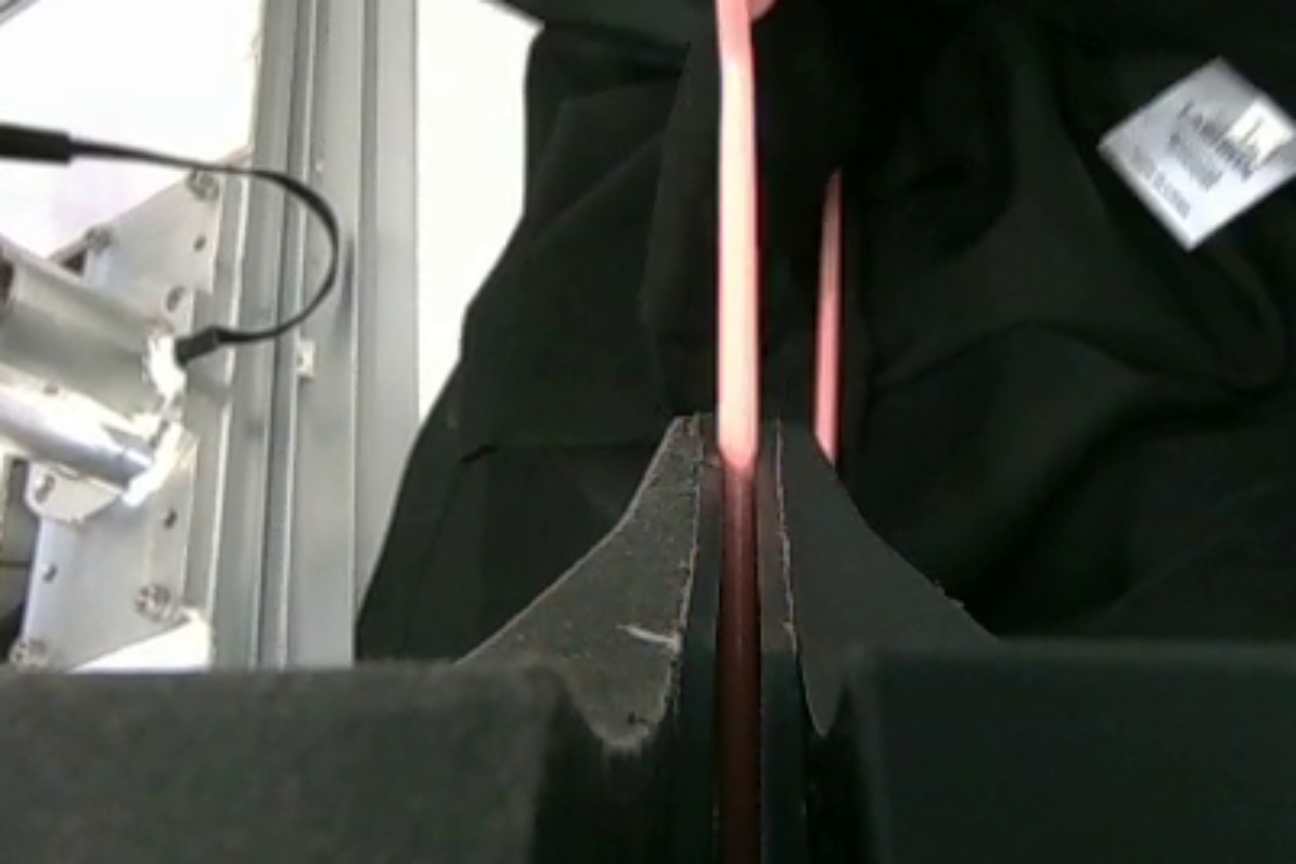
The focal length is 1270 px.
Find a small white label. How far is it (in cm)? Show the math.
Pixel: (1207, 149)
Edges: (1142, 199), (1272, 104)
Apparent size = sqrt((1272 - 1142)**2 + (199 - 104)**2) = 161 px
True size ~ 3.3 cm
Distance from the camera = focal length * true size / apparent size = 1270 * 3.3 / 161 = 26.0 cm
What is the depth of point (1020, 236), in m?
0.276
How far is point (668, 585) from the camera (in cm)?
9.4
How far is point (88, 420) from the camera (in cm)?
43.0
